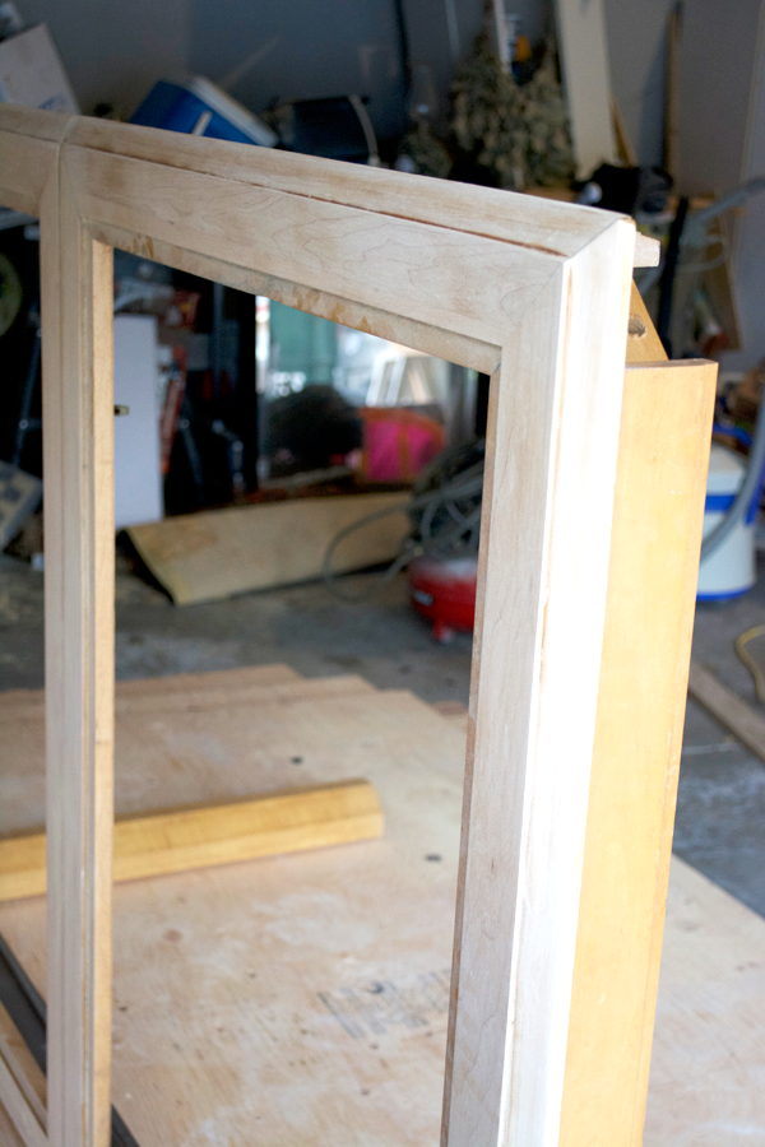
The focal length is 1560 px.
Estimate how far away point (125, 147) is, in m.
2.233
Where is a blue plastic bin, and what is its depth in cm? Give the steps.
Location: (202, 112)
Edge pixels: (144, 100), (276, 134)
Apparent span = √((276 - 144)² + (134 - 100)²) = 136 px
True span ≈ 39.4 cm
Depth = focal length × true span / apparent span = 1560 × 39.4 / 136 = 451.9 cm
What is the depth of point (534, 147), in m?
5.176
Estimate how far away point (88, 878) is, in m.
2.322
